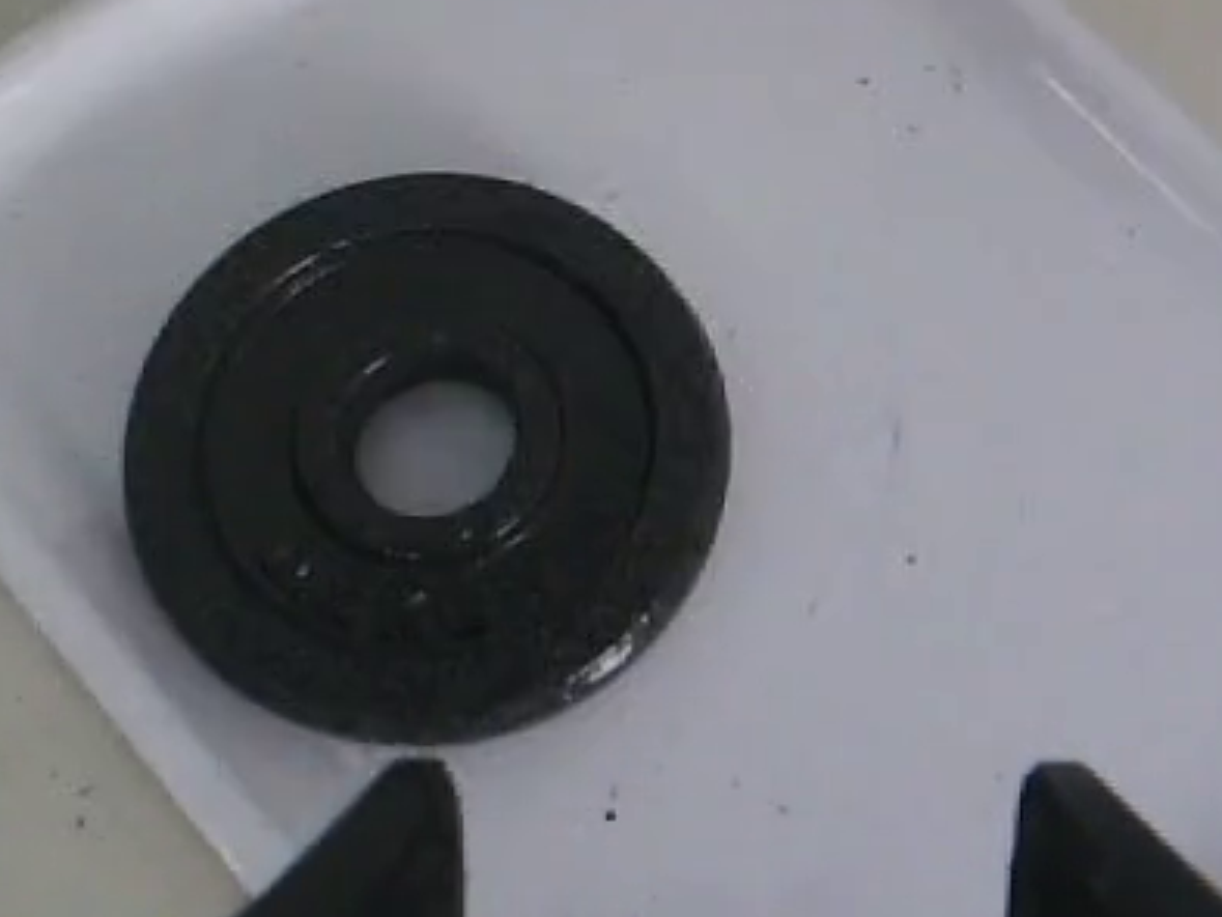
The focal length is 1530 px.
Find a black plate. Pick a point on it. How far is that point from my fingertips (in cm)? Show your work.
Where the fingertips would meet: pixel (756, 864), depth ≈ 12.0 cm
Black plate: pixel (427, 629), depth ≈ 23.1 cm
Forward = object depth - fingertip depth = 23.1 - 12.0 = 11.1 cm
Right of the fingertips ≈ -5.0 cm
Down from the fingertips ≈ -0.6 cm
Total distance = √(forward² + right² + down²) = √(11.1² + (-5.0)² + (-0.6)²) = 12.2 cm
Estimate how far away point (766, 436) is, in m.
0.26
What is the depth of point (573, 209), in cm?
25.8
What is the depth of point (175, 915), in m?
0.23
